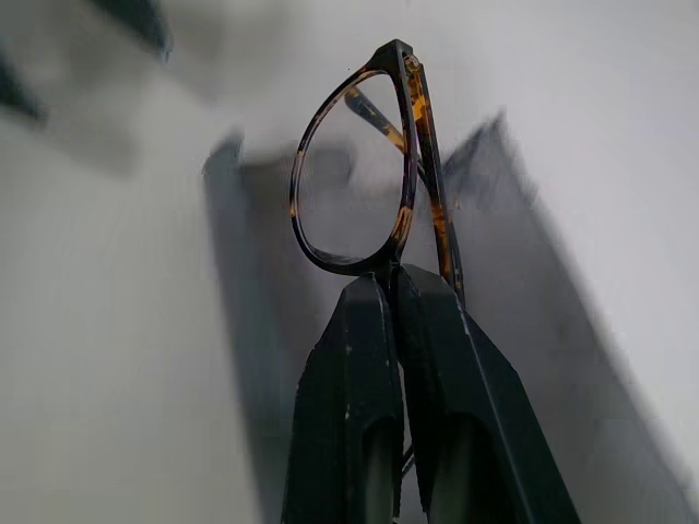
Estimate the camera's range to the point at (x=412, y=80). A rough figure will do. Approx. 4 inches.
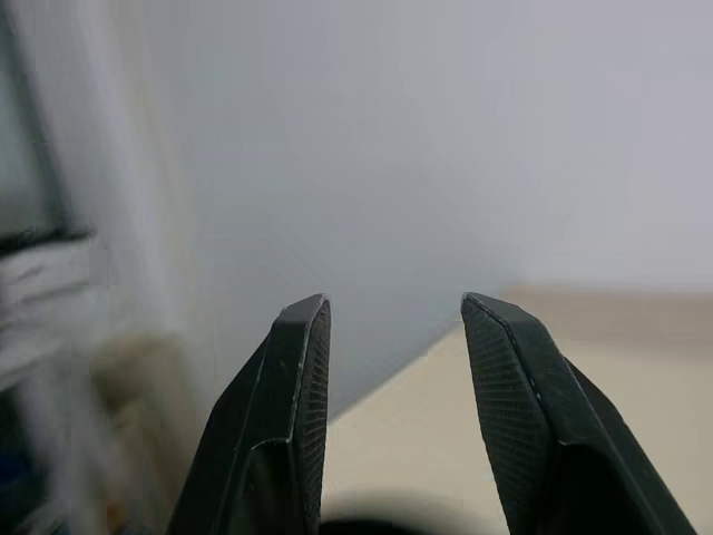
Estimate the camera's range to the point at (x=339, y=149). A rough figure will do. Approx. 32 inches.
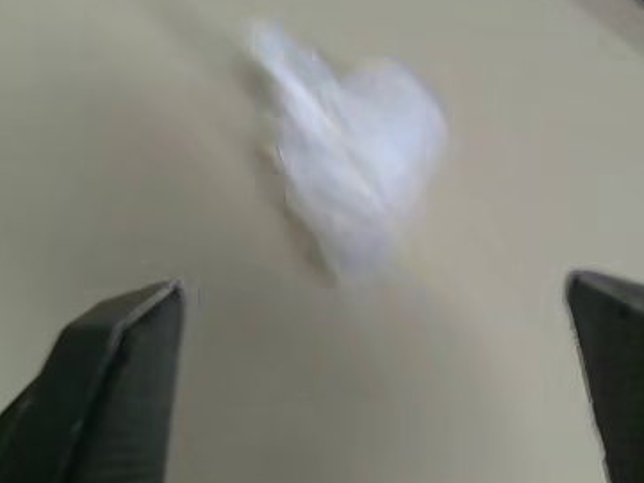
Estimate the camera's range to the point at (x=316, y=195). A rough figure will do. Approx. 7 inches.
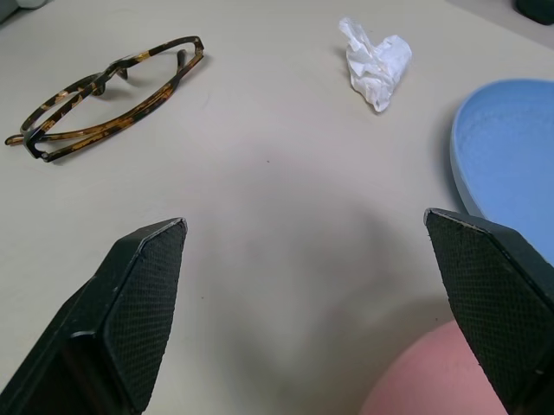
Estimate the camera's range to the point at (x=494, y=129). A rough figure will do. Approx. 9 inches.
